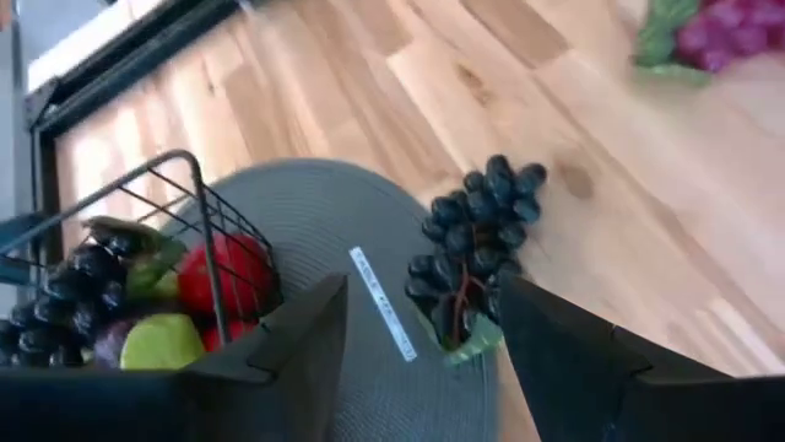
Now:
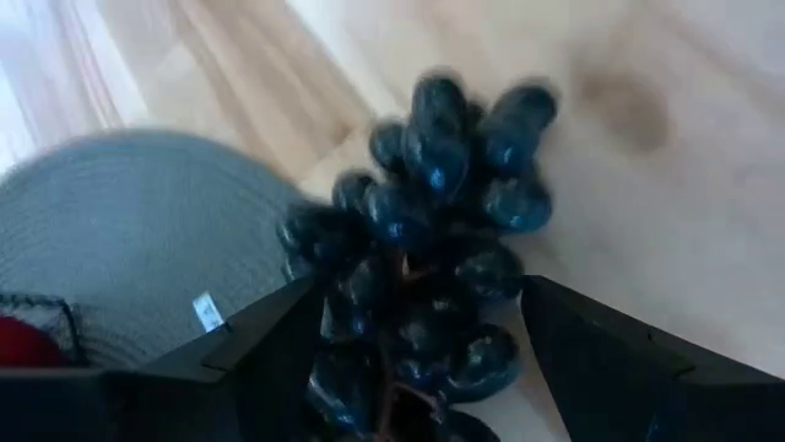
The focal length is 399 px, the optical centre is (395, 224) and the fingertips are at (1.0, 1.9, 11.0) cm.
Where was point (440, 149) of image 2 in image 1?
[497, 183]
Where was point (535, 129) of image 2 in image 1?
[537, 182]
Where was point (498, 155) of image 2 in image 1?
[522, 190]
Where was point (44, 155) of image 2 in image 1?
[258, 167]
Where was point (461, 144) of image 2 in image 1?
[508, 184]
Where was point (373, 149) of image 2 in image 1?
[465, 183]
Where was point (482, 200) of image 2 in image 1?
[513, 207]
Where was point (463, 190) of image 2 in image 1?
[506, 202]
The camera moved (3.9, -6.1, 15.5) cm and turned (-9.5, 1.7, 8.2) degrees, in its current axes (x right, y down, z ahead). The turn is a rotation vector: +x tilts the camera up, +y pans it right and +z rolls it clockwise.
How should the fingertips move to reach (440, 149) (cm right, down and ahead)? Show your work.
In image 1: (497, 183)
Lens distortion: small
With the camera's turn undone = (497, 183) rotated by (9.5, -1.7, -8.2) degrees = (476, 101)
Disparity in y = 101 - 149 = -48 px
Pixels from centre = 101 - 224 = -123 px
Depth = (focal length · move down - pixels from centre · move ahead) / disparity = (399 · (-6.1) - (-123) · 15.5) / (-48) = (-2433.9 - (-1906.5)) / (-48) = -527.4 / (-48) = 11.0 cm
Right of the camera = (x - centre x) · depth / focal length = (440 - 395) · 11.0 / 399 = 1.2 cm
Down from the camera = (y - centre y) · depth / focal length = (149 - 224) · 11.0 / 399 = -2.1 cm
Offset = (right, down, depth) - fingertips = (1.2, -2.1, 11.0) - (1.0, 1.9, 11.0) = (0.2, -4.0, 0.0) cm
Between the fingers? no
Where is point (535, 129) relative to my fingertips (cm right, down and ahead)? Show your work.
In image 1: (537, 182)
Lens distortion: small
With the camera's turn undone = (537, 182) rotated by (9.5, -1.7, -8.2) degrees = (516, 94)
Disparity in y = 94 - 129 = -35 px
Pixels from centre = 94 - 224 = -130 px
Depth = (focal length · move down - pixels from centre · move ahead) / disparity = (399 · (-6.1) - (-130) · 15.5) / (-35) = (-2433.9 - (-2015)) / (-35) = -418.9 / (-35) = 12.0 cm
Right of the camera = (x - centre x) · depth / focal length = (535 - 395) · 12.0 / 399 = 4.2 cm
Down from the camera = (y - centre y) · depth / focal length = (129 - 224) · 12.0 / 399 = -2.9 cm
Offset = (right, down, depth) - fingertips = (4.2, -2.9, 12.0) - (1.0, 1.9, 11.0) = (3.2, -4.8, 1.0) cm
Between the fingers? no
